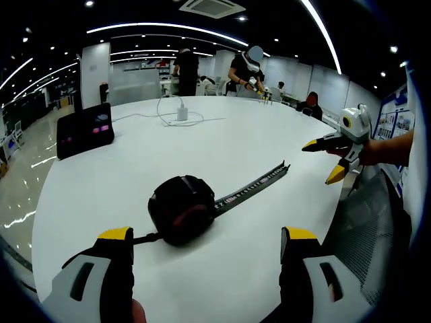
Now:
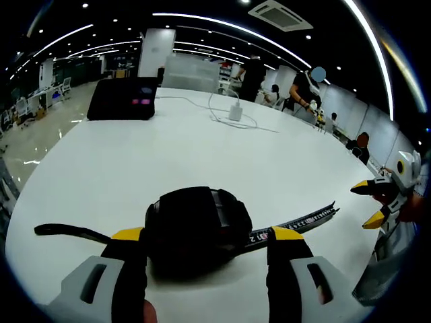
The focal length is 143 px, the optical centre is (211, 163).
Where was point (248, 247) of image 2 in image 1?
[220, 210]
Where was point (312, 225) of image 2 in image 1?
[267, 184]
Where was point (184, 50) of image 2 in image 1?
[121, 60]
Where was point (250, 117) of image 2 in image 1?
[195, 112]
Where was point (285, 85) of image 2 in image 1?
[225, 68]
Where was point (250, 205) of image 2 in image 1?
[213, 183]
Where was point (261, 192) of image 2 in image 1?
[219, 172]
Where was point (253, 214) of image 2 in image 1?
[217, 188]
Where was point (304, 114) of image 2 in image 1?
[246, 91]
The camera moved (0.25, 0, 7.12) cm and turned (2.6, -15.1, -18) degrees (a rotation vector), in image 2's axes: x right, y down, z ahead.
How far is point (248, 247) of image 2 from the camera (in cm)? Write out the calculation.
Match in image 1: (220, 210)
Lens distortion: too large to triangulate
Estimated depth ≈ 14.1 cm
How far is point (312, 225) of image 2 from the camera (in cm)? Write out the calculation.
Match in image 1: (267, 184)
Lens distortion: too large to triangulate
Estimated depth ≈ 17.5 cm
